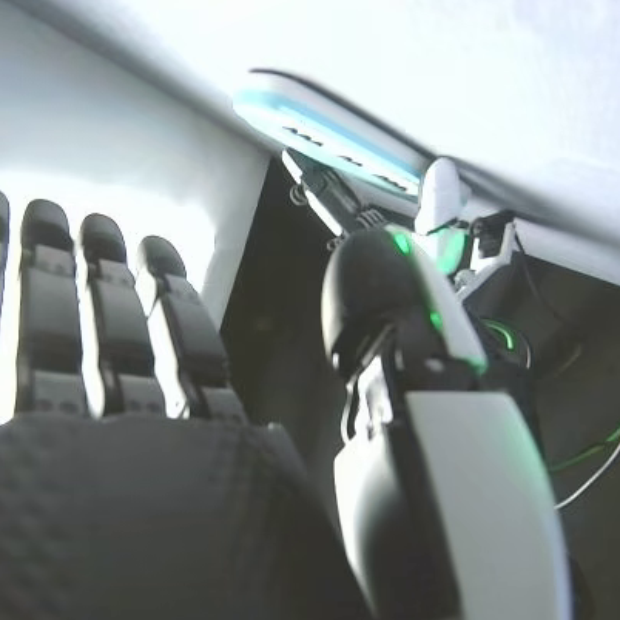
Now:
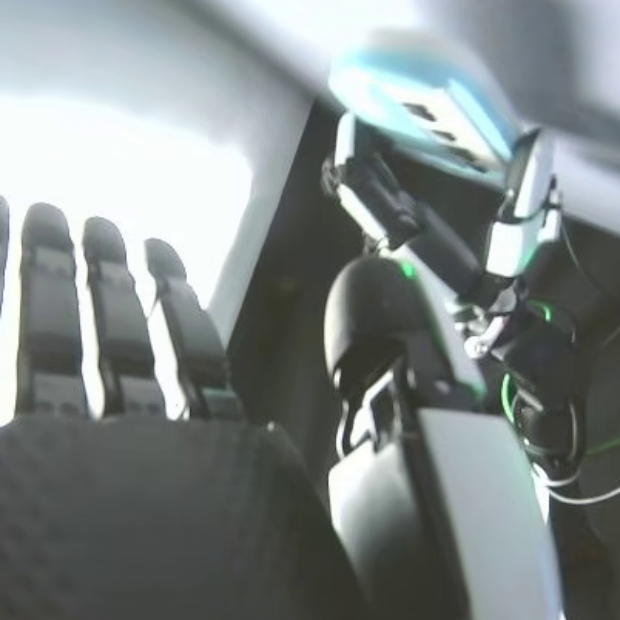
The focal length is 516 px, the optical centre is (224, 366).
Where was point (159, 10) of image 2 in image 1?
[116, 84]
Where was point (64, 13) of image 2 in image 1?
[22, 92]
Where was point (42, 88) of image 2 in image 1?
[3, 164]
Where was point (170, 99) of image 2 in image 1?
[130, 165]
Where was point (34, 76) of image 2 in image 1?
out of view
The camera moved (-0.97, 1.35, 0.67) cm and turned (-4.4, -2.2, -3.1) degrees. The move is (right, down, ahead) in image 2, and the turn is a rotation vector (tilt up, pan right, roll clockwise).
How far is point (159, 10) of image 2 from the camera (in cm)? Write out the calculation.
Same point in image 1: (116, 84)
Lens distortion: too large to triangulate
Depth by eye ~ 44.7 cm
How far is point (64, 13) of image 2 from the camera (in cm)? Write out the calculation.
Same point in image 1: (22, 92)
Lens distortion: too large to triangulate
Depth by eye ~ 38.3 cm
